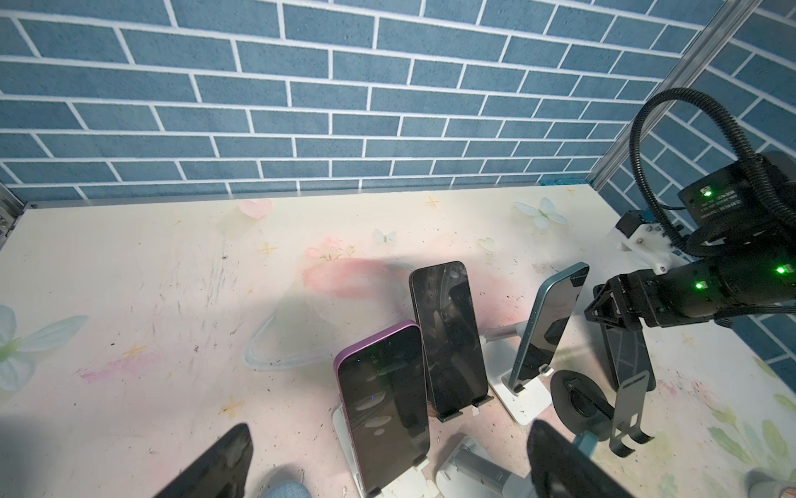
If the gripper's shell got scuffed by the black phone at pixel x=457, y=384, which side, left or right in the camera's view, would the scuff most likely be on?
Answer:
right
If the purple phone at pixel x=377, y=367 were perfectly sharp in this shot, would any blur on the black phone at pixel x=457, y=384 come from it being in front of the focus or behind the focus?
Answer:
behind the focus
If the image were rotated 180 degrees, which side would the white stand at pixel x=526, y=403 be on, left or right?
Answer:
left
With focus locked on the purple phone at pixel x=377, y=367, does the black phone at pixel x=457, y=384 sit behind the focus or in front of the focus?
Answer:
behind the focus
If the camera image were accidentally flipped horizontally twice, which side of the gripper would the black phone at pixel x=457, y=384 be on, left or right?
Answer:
right
